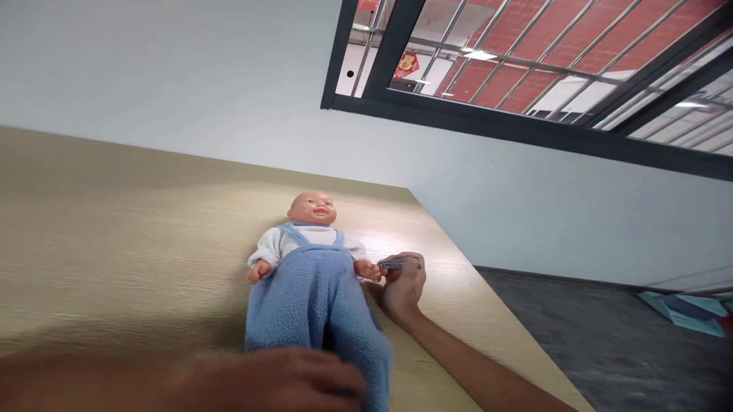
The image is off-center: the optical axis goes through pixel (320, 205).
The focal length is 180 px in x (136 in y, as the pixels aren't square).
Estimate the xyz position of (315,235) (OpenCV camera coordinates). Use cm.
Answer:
(-1.0, 7.3, 32.7)

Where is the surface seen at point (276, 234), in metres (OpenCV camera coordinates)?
(-0.086, 0.073, 0.342)

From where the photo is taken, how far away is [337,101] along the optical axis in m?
0.547

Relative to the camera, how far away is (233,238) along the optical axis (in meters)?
0.381

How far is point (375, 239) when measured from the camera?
445mm

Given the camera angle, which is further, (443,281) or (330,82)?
(330,82)

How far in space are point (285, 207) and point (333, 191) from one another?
0.205 meters

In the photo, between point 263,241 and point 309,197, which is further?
point 309,197

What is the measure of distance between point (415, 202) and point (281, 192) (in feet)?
1.627

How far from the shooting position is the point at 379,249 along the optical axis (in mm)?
417

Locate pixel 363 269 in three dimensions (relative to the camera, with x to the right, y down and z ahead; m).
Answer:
(0.067, 0.135, 0.283)

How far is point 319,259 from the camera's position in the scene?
0.267m

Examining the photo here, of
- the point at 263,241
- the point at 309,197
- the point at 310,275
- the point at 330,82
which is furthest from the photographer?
the point at 330,82

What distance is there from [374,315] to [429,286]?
0.509 feet

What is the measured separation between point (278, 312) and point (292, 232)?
0.518 ft

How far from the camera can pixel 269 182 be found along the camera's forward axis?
56.4 cm

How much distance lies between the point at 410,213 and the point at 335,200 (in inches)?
10.08

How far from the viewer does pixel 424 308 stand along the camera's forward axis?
30.8 centimetres

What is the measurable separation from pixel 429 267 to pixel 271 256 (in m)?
0.342

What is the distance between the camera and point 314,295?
0.745 feet

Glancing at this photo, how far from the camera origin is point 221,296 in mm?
272

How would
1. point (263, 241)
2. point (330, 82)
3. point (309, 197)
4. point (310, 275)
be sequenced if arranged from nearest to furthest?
1. point (310, 275)
2. point (263, 241)
3. point (309, 197)
4. point (330, 82)
